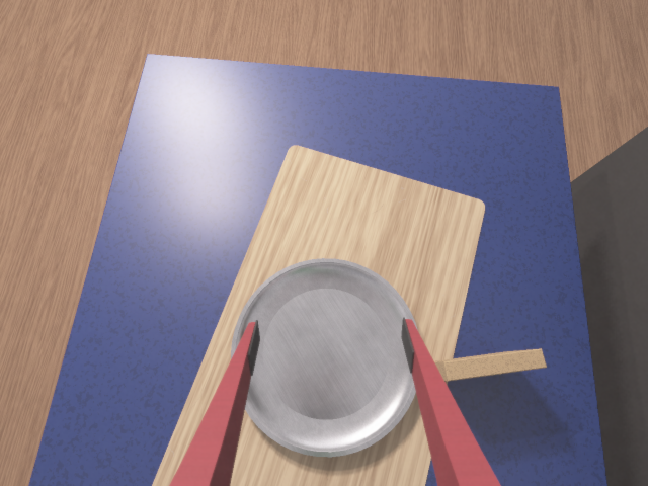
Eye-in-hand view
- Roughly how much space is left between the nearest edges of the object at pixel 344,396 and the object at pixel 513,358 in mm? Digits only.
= 7
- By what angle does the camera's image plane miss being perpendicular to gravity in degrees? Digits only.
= 18
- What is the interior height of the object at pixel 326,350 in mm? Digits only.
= 16
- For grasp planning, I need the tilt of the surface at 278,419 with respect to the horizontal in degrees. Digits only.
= 20
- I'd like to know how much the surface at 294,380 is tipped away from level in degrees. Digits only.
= 0
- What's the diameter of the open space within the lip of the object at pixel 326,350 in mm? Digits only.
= 202
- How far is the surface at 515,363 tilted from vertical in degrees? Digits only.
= 90
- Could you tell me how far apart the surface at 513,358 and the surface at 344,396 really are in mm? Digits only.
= 179
